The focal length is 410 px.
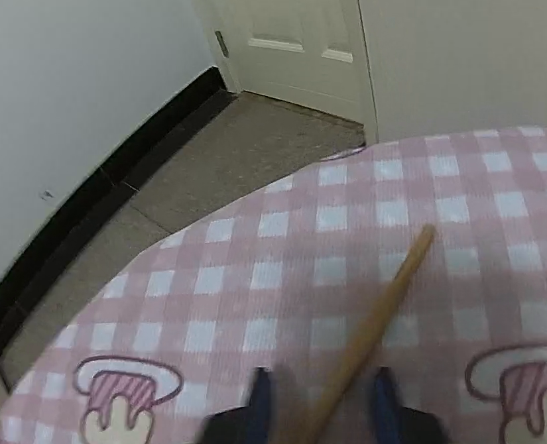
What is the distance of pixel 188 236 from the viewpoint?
179 millimetres

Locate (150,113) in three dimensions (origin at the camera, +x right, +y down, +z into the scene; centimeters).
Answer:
(-45.5, -40.7, 143.9)

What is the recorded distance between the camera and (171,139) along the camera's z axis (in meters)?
1.481

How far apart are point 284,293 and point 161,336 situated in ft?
0.169

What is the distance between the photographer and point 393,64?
1.245ft

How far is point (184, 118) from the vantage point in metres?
1.531

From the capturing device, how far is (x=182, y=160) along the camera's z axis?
4.604 ft

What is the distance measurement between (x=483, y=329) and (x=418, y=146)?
89 mm

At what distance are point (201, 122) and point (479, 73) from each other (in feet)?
4.282

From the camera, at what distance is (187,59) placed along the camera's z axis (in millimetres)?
1443

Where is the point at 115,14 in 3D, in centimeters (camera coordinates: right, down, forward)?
(-53.0, -69.2, 115.8)

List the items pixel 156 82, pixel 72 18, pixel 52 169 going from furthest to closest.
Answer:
pixel 156 82, pixel 52 169, pixel 72 18

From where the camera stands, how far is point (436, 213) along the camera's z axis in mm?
149

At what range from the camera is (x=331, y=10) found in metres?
0.990

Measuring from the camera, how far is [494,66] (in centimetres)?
29.7

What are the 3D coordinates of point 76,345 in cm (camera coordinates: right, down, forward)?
(-8.9, 5.1, 16.2)

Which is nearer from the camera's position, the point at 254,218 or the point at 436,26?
the point at 254,218

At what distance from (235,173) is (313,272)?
1.144 meters

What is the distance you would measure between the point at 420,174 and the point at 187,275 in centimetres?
10.5

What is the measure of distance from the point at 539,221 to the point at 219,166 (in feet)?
4.040

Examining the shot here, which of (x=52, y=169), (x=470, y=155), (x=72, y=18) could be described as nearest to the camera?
(x=470, y=155)

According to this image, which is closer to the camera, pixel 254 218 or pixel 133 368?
pixel 133 368

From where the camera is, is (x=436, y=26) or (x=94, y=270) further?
(x=94, y=270)
